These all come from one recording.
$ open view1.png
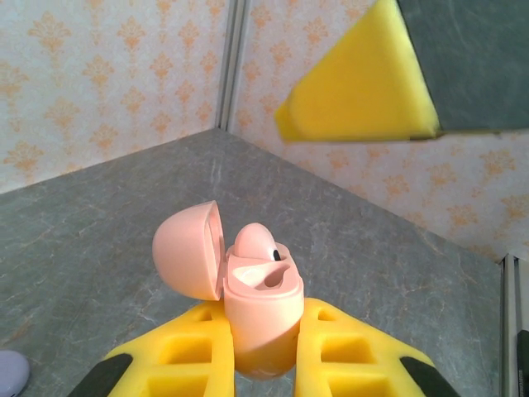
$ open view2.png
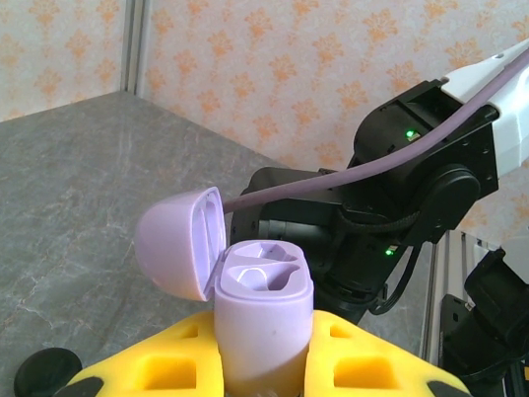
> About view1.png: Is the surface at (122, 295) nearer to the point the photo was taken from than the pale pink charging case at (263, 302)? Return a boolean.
false
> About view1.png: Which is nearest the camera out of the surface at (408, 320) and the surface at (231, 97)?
the surface at (408, 320)
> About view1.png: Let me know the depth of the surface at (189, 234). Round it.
7 cm
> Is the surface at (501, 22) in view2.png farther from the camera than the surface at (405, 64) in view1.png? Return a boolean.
true
